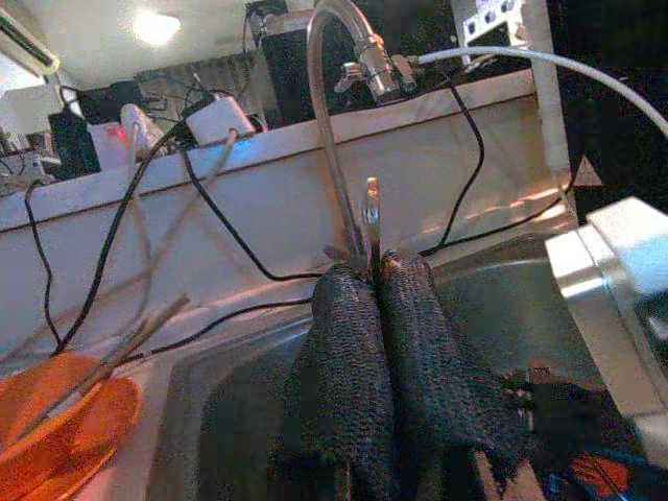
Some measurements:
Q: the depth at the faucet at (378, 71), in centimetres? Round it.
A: Depth: 35 cm.
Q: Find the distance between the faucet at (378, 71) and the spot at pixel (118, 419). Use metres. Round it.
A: About 0.38 m.
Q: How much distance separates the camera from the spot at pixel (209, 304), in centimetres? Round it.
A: The spot at pixel (209, 304) sits about 54 cm away.
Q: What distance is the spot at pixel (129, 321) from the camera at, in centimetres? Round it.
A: Approximately 51 cm.
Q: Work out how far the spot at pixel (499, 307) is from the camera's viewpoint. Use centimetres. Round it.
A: Close to 54 cm.
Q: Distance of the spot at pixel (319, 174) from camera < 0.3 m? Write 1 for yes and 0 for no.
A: 0
